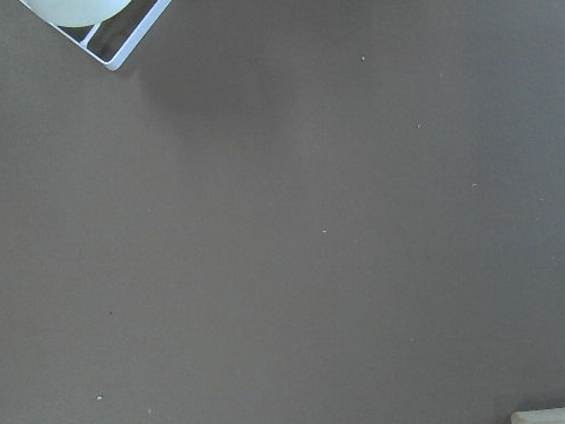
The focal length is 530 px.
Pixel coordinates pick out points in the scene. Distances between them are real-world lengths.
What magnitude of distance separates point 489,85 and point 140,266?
0.29m

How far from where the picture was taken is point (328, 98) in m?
0.40

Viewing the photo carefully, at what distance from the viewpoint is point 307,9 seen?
0.40 m

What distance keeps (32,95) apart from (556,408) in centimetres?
45.0

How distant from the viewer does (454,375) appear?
1.239ft

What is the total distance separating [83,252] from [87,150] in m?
0.07

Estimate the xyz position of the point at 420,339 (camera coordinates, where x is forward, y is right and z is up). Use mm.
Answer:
(380, 101, -93)

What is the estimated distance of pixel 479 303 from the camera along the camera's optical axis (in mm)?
381

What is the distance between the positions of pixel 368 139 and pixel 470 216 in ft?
0.31

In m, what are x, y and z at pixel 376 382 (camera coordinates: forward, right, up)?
(0.378, 0.069, -0.124)

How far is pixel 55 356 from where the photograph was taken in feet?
1.25

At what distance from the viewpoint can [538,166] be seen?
38.9 centimetres

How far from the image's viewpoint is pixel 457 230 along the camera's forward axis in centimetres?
38.6

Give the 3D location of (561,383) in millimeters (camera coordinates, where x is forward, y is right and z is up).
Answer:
(376, 204, -126)

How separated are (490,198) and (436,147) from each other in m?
0.06

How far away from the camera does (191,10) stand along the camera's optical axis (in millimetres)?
401

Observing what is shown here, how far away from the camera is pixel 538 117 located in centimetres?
39.2

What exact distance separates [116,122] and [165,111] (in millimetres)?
37
